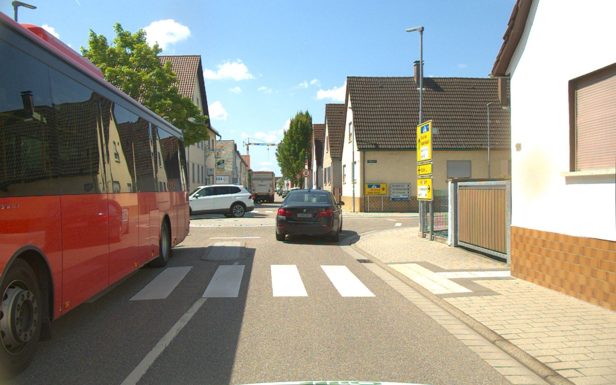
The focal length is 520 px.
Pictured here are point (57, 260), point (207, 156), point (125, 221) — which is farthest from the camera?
point (207, 156)

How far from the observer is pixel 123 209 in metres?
7.23

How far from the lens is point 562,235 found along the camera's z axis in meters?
7.40

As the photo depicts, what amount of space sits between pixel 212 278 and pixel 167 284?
0.74 metres

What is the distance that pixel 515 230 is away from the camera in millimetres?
8793

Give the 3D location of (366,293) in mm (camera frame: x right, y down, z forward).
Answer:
(799, 1482, 7766)

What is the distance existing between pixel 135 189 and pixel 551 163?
6.30 metres

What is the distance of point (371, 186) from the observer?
32.4 meters

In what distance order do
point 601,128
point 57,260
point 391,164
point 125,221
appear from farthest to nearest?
point 391,164
point 125,221
point 601,128
point 57,260

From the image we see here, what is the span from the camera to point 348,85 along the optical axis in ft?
118

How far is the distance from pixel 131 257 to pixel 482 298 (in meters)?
5.04

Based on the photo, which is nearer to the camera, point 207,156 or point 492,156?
point 492,156

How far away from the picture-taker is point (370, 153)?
107 ft

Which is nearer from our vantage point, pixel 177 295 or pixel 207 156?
pixel 177 295

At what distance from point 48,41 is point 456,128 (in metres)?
31.4

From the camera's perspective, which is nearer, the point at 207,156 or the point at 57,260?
the point at 57,260

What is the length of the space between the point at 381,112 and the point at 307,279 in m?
27.0

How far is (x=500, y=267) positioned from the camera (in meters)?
9.93

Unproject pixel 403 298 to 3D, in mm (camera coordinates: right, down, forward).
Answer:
(1300, 1486, 7430)

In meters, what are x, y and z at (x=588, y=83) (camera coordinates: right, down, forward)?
(3.69, -1.35, 6.94)

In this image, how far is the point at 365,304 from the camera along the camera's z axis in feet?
22.8

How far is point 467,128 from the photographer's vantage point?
34.3m

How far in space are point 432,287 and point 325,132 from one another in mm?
43987
